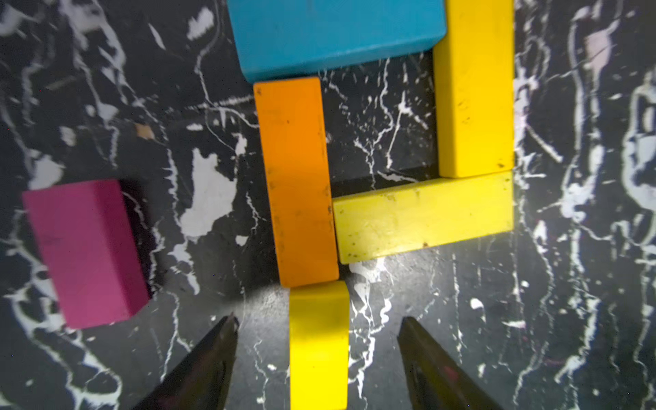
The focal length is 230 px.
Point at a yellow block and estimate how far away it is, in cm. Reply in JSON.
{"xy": [475, 53], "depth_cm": 10.0}
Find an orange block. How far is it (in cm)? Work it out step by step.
Pixel: (288, 101)
Opposite edges: (267, 185), (329, 179)
Size in the image = √((329 - 267)² + (185 - 179)²) = 62 px
Actual size ≈ 2.8 cm
Distance from the camera = focal length · actual size / size in the image = 230 · 2.8 / 62 = 10.4 cm
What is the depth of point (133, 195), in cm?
11.1
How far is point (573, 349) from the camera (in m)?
0.145
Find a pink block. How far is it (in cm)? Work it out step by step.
Pixel: (78, 217)
Opposite edges: (69, 184), (105, 323)
Size in the image = √((105 - 69)² + (323 - 184)²) = 144 px
Actual size ≈ 6.0 cm
Distance from the camera = focal length · actual size / size in the image = 230 · 6.0 / 144 = 9.6 cm
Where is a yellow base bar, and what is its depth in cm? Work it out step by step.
Pixel: (397, 219)
Opposite edges: (336, 231), (512, 199)
Size in the image = √((512 - 336)² + (231 - 199)²) = 179 px
Actual size ≈ 8.8 cm
Distance from the camera = focal length · actual size / size in the image = 230 · 8.8 / 179 = 11.3 cm
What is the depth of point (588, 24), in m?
0.118
